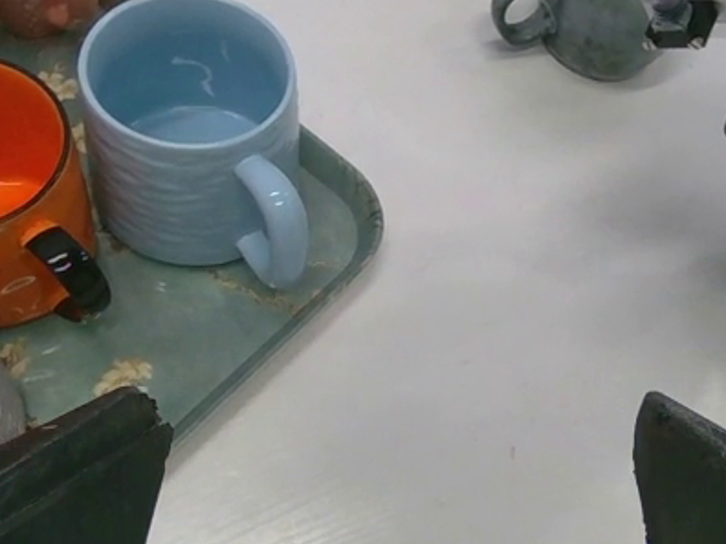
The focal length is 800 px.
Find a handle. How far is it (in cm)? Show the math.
Location: (270, 250)
Edge pixels: (271, 161), (274, 286)
Apparent size = sqrt((274 - 271)**2 + (286 - 161)**2) = 125 px
Actual size ~ 5.7 cm
Distance = focal length * actual size / apparent size = 800 * 5.7 / 125 = 36.5 cm
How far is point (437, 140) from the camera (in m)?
0.458
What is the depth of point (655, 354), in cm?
41.9
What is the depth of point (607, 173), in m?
0.471
